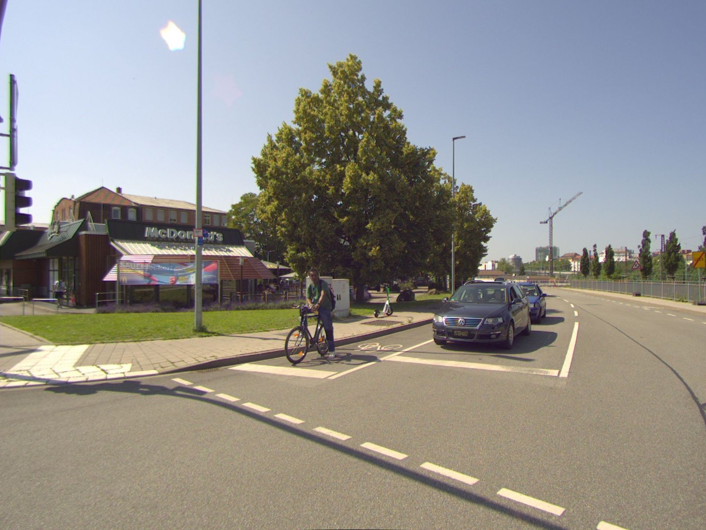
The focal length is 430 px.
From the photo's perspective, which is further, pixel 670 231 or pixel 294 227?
pixel 670 231

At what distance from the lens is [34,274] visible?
3490cm

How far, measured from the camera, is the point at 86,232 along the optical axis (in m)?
26.7

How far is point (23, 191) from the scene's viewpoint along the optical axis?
721cm

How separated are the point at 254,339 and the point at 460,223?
103 ft

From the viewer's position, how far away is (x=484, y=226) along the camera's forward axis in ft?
126

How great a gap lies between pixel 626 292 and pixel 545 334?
29766 millimetres

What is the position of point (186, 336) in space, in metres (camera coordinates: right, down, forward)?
(-3.72, 1.55, 9.75)

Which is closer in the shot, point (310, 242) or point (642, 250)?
point (310, 242)

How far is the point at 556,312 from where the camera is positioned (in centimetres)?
1757

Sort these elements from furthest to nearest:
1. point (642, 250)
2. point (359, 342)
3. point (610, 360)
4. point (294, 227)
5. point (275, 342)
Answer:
1. point (642, 250)
2. point (294, 227)
3. point (359, 342)
4. point (275, 342)
5. point (610, 360)

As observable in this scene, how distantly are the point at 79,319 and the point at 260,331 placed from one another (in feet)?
17.9

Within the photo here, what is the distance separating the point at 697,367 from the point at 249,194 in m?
67.1

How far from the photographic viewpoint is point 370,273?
20.3 metres

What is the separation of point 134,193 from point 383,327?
76799 millimetres

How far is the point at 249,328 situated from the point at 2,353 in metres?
4.86

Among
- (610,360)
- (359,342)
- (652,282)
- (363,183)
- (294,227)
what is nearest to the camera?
(610,360)

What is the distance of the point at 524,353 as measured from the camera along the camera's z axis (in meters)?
8.52

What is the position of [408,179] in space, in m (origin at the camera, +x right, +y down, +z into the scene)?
(2.81, -4.15, 21.91)

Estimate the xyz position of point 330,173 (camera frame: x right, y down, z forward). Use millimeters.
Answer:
(-996, -3974, 19664)

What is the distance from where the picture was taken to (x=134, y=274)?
1815 cm

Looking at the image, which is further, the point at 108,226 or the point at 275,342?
the point at 108,226

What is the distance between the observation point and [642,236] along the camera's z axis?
1645 inches
